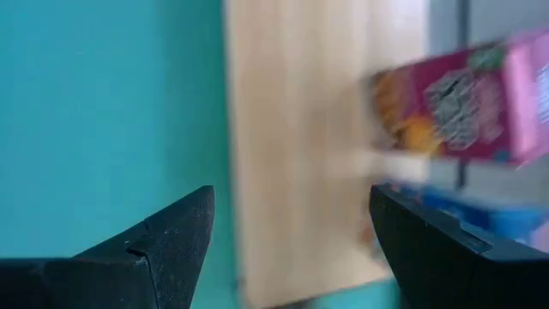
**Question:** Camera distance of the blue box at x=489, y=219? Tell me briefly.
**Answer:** Looks like 15.6cm.

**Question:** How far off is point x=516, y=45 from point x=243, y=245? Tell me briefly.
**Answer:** Close to 22.7cm.

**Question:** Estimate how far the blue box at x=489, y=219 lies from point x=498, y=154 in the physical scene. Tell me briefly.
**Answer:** Approximately 3.7cm.

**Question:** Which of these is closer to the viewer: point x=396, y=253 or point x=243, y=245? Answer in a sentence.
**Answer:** Point x=396, y=253 sits closer.

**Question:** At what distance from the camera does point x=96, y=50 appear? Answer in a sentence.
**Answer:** I'd say 23.1cm.

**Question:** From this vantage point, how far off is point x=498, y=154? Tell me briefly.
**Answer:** Depth: 15.6cm.

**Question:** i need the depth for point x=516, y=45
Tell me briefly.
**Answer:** Looks like 13.9cm.

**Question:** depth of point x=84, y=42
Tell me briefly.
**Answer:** Maybe 22.8cm.

